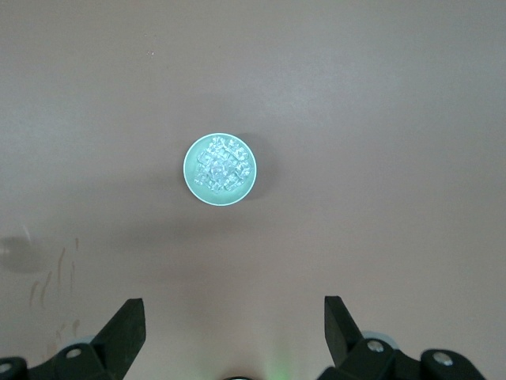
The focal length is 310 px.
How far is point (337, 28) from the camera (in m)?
0.555
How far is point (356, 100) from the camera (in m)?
0.582
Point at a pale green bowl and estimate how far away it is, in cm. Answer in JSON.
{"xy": [225, 198], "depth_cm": 59.1}
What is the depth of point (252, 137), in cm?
59.8
